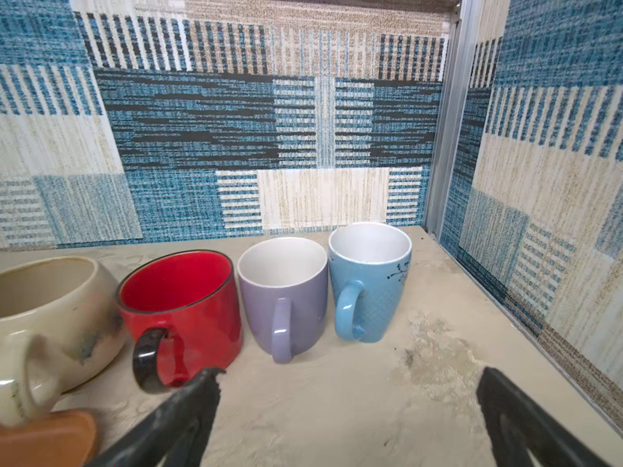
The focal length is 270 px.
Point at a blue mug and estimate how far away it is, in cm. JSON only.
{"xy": [369, 284], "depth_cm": 23.2}
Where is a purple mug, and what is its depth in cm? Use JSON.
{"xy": [285, 296], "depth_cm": 22.4}
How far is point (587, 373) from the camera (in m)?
0.291
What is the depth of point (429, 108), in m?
0.500
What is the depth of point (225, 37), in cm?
40.0
